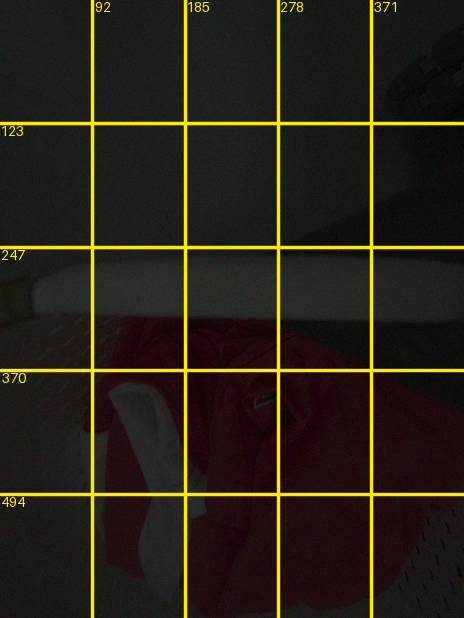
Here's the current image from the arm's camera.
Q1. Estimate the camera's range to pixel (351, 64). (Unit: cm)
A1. 27.2 cm, roughly.

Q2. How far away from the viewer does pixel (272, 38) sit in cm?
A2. About 26.9 cm.

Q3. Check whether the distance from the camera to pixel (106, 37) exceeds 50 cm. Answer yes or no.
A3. no

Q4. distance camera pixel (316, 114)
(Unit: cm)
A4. The depth is 29.1 cm.

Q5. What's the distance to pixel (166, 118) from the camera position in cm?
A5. I'd estimate 30.2 cm.

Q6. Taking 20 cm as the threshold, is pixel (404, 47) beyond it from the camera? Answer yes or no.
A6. yes

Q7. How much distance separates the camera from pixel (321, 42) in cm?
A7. Somewhere near 26.7 cm.

